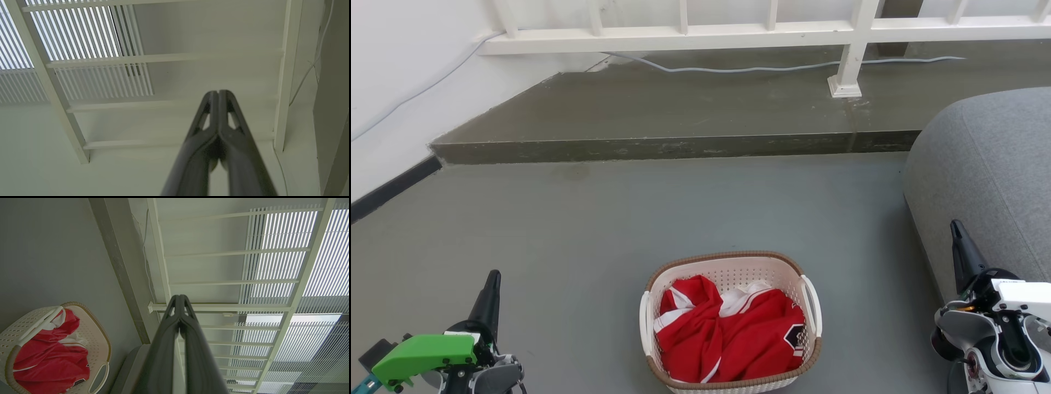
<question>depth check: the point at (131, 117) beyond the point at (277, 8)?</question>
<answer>Yes.</answer>
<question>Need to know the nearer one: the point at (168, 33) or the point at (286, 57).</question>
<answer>point at (286, 57)</answer>
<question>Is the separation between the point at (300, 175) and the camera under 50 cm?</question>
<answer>No.</answer>
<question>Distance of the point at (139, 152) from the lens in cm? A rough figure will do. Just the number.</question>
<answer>117</answer>
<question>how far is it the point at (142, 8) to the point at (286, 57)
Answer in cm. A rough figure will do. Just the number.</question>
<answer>56</answer>
